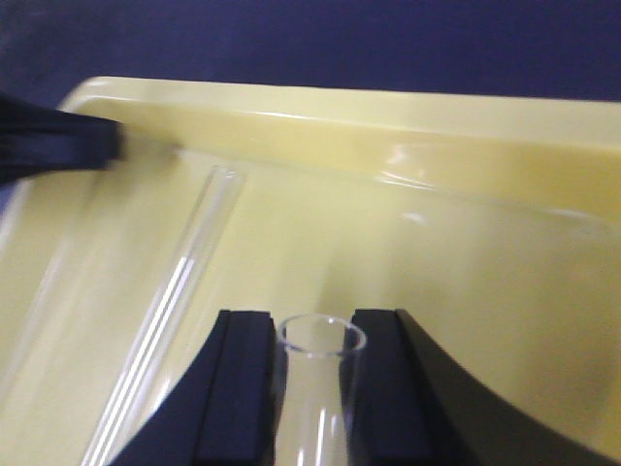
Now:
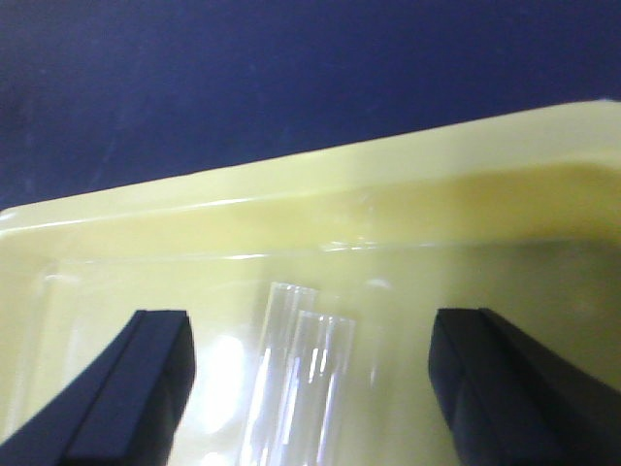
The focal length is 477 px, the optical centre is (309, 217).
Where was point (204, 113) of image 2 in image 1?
[290, 48]
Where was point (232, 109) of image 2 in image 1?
[321, 49]
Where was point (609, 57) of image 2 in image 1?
out of view
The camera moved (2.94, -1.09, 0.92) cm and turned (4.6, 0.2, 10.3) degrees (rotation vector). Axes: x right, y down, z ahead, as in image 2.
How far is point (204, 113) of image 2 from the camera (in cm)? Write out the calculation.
Same point in image 1: (290, 48)
Lens distortion: small
Corrected for the turn = (290, 48) rotated by (-4.6, -0.2, -10.3) degrees = (263, 96)
Shift in x = 263 - 204 = 59 px
Pixels from centre = 263 - 309 = -46 px
Depth = (focal length × move right - pixels from centre × move ahead) / shift = (477 × 2.94 - (-46) × 0.92) / 59 = (1402.38 - (-42.32)) / 59 = 1444.7 / 59 = 24.5 cm
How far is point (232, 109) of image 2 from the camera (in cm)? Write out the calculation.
Same point in image 1: (321, 49)
Lens distortion: small
Corrected for the turn = (321, 49) rotated by (-4.6, -0.2, -10.3) degrees = (293, 91)
Shift in x = 293 - 232 = 61 px
Pixels from centre = 293 - 309 = -16 px
Depth = (focal length × move right - pixels from centre × move ahead) / shift = (477 × 2.94 - (-16) × 0.92) / 61 = (1402.38 - (-14.72)) / 61 = 1417.1 / 61 = 23.2 cm
